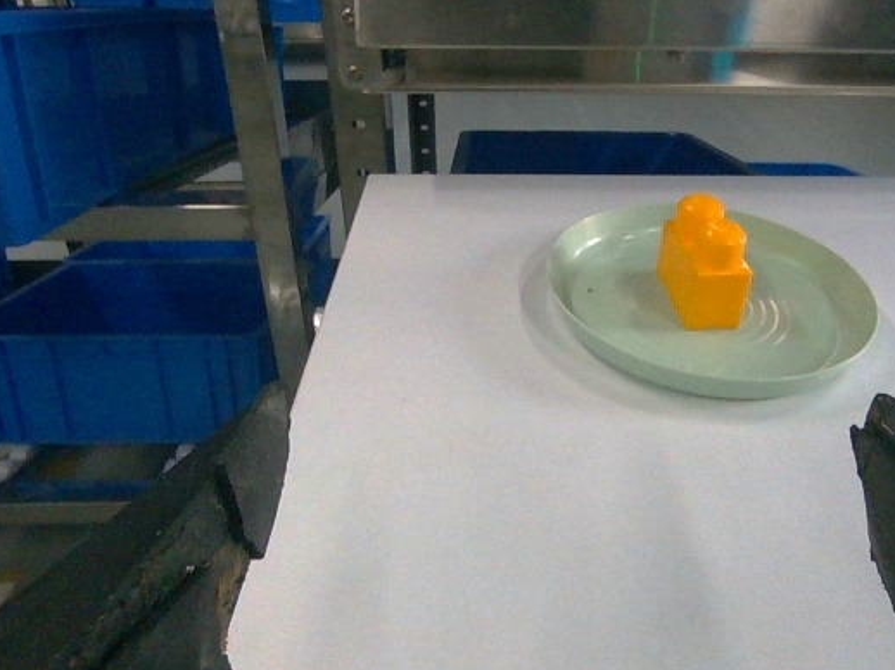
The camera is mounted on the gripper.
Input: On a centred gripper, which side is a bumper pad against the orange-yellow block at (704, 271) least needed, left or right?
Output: Left
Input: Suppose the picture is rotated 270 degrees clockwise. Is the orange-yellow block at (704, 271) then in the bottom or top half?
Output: Top
